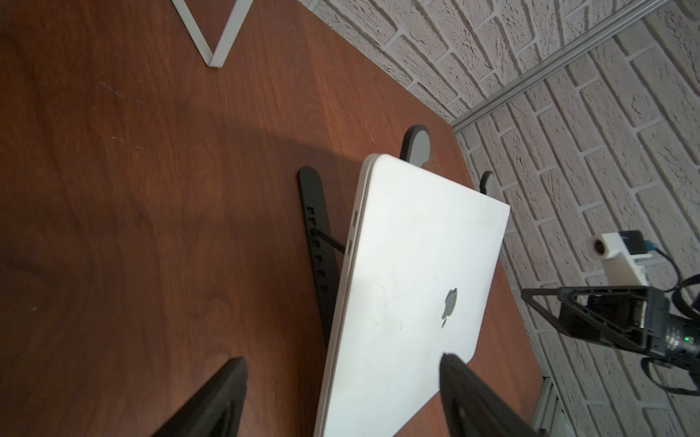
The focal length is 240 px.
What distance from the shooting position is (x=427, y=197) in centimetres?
17.5

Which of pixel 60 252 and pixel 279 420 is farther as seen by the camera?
pixel 279 420

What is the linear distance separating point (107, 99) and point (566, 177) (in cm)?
86.3

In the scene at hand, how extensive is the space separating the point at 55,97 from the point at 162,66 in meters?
0.076

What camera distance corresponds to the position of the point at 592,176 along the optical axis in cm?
59.4

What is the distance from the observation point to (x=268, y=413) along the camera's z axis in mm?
167

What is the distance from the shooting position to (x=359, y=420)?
6.54 inches

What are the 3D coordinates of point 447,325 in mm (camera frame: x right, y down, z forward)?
(104, 95, 248)

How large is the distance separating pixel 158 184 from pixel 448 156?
638 mm

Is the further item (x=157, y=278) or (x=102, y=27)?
(x=102, y=27)

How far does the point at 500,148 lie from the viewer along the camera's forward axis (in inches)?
28.98

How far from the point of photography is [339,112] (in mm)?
360

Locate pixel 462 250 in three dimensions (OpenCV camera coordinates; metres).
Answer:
(0.116, 0.023, 0.242)

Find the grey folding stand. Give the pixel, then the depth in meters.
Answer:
(317,227), 0.250 meters

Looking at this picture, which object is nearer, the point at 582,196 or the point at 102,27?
the point at 102,27

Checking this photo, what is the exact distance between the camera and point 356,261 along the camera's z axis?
0.444 feet

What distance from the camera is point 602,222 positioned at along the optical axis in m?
0.581

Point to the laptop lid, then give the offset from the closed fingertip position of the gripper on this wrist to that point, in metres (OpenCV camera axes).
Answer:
(417, 245), offset (0.053, -0.037, 0.083)

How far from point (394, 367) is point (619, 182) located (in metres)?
0.731
